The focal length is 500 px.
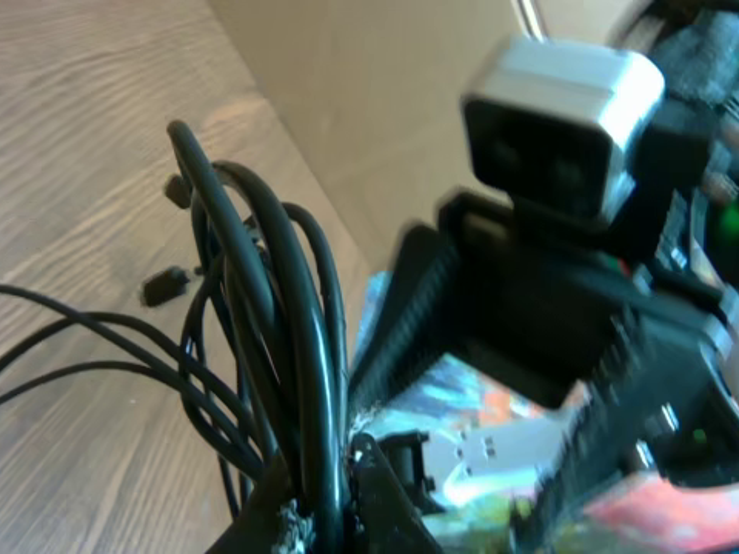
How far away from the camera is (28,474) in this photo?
31.9cm

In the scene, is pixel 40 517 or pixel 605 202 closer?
pixel 605 202

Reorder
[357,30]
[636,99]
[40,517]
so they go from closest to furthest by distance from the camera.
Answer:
[636,99], [40,517], [357,30]

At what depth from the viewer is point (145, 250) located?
48.7 centimetres

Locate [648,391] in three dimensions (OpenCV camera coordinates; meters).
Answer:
(0.074, 0.031, 0.137)

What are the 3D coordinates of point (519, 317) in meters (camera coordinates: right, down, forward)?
(0.054, 0.015, 0.185)

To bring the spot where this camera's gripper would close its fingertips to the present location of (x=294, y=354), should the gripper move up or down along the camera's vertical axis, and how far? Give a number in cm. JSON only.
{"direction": "up", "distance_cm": 2.2}

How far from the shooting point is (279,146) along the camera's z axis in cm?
85.4

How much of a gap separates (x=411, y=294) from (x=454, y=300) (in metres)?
0.032

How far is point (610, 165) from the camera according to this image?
124mm

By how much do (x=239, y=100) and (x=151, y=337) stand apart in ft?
1.552

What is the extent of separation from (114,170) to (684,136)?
19.51 inches

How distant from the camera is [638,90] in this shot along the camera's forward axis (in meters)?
0.118

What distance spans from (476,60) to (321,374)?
0.842 metres

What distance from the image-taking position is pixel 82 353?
385 millimetres

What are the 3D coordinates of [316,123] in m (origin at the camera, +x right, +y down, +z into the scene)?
(-0.097, -0.275, 0.895)

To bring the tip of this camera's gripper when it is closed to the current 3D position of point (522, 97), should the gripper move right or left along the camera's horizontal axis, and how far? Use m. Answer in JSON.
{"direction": "right", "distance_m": 0.044}

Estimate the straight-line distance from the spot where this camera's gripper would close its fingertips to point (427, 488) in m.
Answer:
0.406

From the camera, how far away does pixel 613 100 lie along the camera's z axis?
0.384 feet

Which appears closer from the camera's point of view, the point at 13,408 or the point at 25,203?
the point at 13,408

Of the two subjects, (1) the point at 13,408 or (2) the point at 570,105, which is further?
(1) the point at 13,408

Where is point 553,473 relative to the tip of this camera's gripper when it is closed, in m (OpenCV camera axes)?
(0.055, 0.018, 0.039)

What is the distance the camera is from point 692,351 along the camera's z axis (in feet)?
0.455

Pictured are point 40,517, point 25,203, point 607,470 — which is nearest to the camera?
point 607,470

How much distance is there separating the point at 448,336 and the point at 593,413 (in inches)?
2.79

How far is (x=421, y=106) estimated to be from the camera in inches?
34.01

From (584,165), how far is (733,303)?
6.9 centimetres
